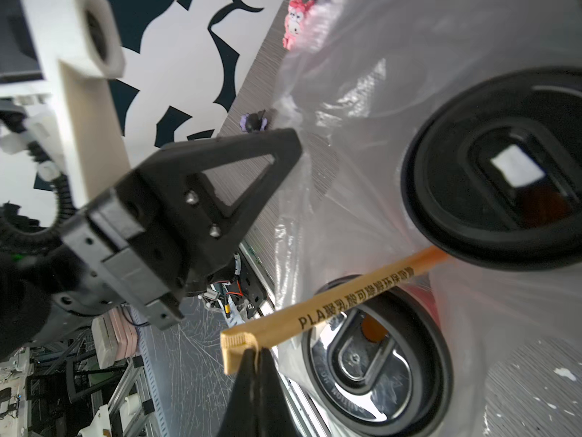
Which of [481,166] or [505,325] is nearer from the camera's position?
[481,166]

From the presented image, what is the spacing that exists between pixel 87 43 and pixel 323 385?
0.212 meters

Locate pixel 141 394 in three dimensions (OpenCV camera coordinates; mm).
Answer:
(-421, 460, 631)

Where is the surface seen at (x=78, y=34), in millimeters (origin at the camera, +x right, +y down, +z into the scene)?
(-87, -70, 90)

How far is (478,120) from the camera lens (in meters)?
0.123

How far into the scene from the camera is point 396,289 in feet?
0.510

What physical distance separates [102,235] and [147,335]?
2.379ft

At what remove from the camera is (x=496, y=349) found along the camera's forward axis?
25.8 centimetres

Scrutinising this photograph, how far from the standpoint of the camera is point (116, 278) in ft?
0.331

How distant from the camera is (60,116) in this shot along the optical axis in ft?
0.313

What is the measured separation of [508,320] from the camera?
25.6 cm

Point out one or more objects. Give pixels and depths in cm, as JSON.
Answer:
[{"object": "brown paper-wrapped stick", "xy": [339, 303], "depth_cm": 12.2}]

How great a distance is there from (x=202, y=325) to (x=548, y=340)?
20.07 inches

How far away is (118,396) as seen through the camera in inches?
27.24

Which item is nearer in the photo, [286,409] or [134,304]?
[286,409]

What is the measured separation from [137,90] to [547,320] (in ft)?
2.160

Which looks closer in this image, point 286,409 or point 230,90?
point 286,409

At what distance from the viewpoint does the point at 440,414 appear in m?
0.135
